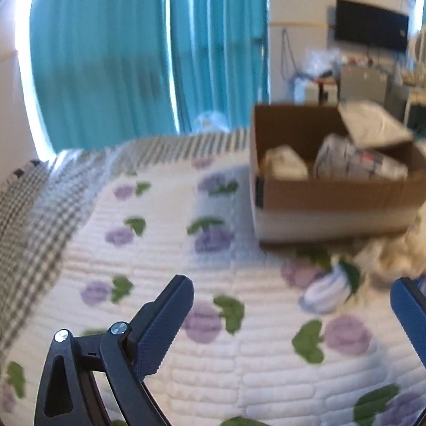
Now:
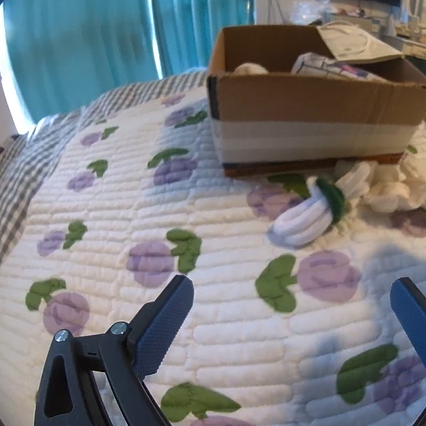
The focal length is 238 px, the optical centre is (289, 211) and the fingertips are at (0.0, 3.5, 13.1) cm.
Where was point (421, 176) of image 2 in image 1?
[422, 249]
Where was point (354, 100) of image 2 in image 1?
[370, 195]
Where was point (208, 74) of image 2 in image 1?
[249, 163]
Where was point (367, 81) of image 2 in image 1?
[381, 175]
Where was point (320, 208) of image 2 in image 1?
[341, 283]
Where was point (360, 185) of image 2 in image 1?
[373, 263]
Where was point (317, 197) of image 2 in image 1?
[339, 274]
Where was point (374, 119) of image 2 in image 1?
[386, 205]
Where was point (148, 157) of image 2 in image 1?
[186, 222]
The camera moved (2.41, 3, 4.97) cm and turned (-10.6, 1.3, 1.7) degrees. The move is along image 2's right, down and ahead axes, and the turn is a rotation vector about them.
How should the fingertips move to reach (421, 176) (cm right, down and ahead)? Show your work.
In image 1: (422, 249)
Lens distortion: too large to triangulate
Depth ≈ 19.9 cm
Right of the camera ≈ 12.6 cm
Down from the camera ≈ -3.3 cm
Offset = (right, down, depth) − fingertips = (12.6, -3.3, 19.9) − (0.0, 3.5, 13.1) = (12.6, -6.8, 6.8) cm
Between the fingers? no
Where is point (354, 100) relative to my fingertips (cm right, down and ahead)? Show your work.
In image 1: (370, 195)
Lens distortion: too large to triangulate
Depth ≈ 17.8 cm
Right of the camera ≈ 5.4 cm
Down from the camera ≈ -9.2 cm
Offset = (right, down, depth) − fingertips = (5.4, -9.2, 17.8) − (0.0, 3.5, 13.1) = (5.4, -12.7, 4.7) cm
Between the fingers? no
